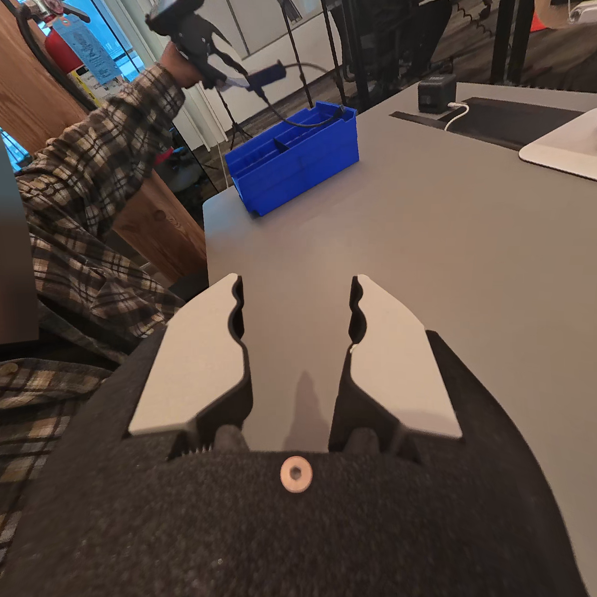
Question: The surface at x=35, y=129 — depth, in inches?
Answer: 23.9 inches

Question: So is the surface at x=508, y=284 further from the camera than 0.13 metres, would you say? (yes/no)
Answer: yes

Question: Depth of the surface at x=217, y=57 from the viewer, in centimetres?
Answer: 49.1 centimetres

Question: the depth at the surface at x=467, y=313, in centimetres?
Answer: 29.1 centimetres

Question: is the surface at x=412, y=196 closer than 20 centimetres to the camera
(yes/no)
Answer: no

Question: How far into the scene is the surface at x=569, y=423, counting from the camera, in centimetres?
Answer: 20.7 centimetres

